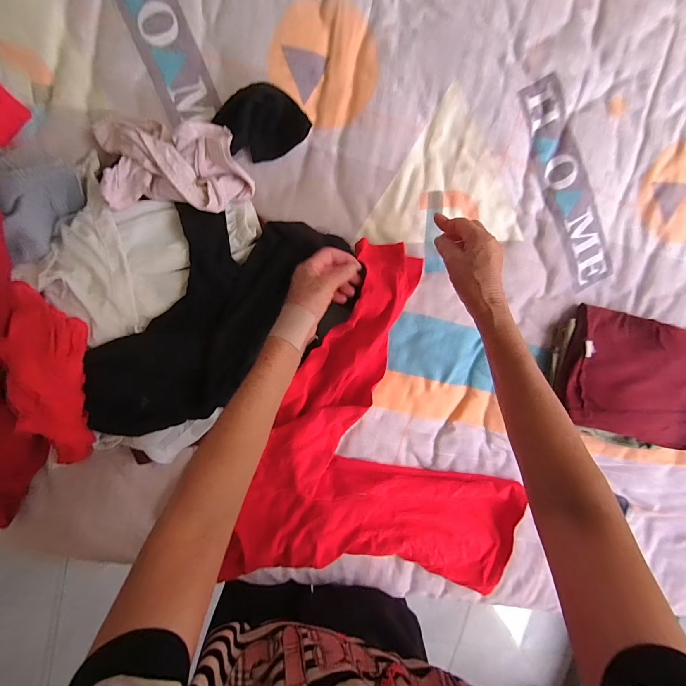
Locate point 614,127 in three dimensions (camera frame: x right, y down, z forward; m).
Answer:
(0.409, -0.324, 0.488)

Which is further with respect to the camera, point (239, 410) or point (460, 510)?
point (460, 510)

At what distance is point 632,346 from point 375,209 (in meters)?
0.439

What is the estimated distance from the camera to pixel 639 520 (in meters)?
0.578

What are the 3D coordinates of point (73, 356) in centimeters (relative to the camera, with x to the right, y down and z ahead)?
(-31.1, 1.5, 37.4)

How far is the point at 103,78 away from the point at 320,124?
0.273 metres

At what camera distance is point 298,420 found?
470 millimetres

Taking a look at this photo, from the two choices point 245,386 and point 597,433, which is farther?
point 597,433

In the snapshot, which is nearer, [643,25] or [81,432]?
[81,432]

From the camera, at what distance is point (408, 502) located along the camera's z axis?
1.652 feet

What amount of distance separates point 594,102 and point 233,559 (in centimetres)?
87.0

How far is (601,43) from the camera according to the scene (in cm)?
47.3

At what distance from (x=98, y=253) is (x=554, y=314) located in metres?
0.645

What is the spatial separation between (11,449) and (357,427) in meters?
0.476

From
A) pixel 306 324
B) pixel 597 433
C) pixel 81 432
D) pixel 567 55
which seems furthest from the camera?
pixel 597 433

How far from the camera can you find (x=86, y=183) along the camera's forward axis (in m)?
0.404

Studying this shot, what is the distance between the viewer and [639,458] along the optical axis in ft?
1.853

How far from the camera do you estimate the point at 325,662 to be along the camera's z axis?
0.217 meters

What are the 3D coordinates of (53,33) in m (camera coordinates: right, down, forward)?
(-0.355, -0.379, 0.398)

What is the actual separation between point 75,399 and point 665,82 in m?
0.927

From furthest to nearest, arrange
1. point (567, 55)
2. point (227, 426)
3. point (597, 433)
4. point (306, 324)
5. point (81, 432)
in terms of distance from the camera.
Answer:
point (597, 433)
point (567, 55)
point (81, 432)
point (306, 324)
point (227, 426)

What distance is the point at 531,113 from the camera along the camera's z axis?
1.555 ft

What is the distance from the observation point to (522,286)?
496 mm
